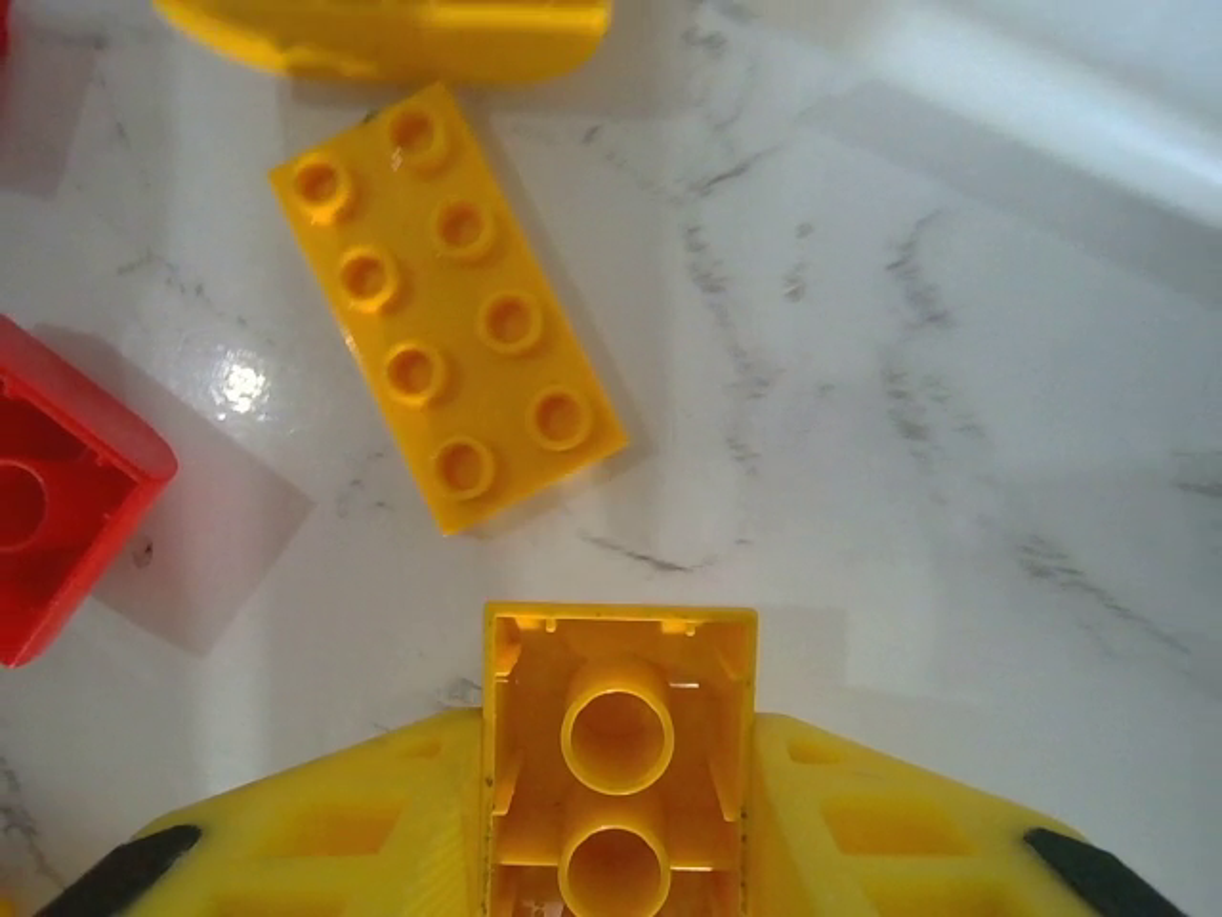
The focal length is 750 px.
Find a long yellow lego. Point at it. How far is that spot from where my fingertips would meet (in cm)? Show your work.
Where the fingertips would meet: pixel (615, 754), depth: about 9.3 cm
Long yellow lego: pixel (447, 310), depth: about 11.2 cm
Ahead = object depth - fingertip depth = 11.2 - 9.3 = 1.9 cm
Right of the fingertips: about -2.5 cm
Down from the fingertips: about -5.9 cm
Straight-line distance = sqrt(ahead^2 + right^2 + down^2) = sqrt(1.9^2 + (-2.5)^2 + (-5.9)^2) = 6.7 cm
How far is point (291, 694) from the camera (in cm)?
12.2
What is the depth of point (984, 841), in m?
0.062
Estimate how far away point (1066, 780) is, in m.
0.119
